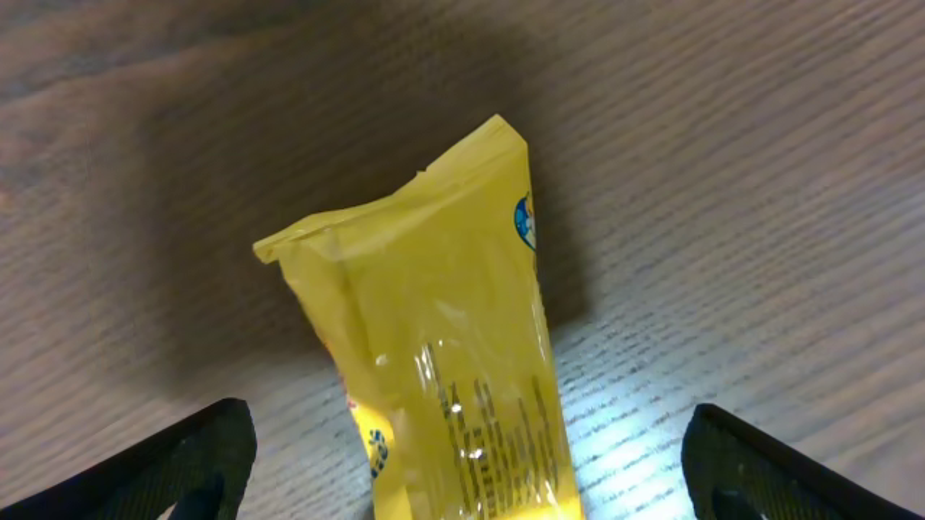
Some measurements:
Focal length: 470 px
1. Give me the side offset to the yellow snack packet, measured from the fingertips. Give it in cm. A rough figure will do.
left 1 centimeter
2. What's the camera depth reading for the yellow snack packet, in cm? A rough figure will do.
9 centimeters
3. Work out whether, in its camera frame, the gripper shifts up or down to point straight at the yellow snack packet.
up
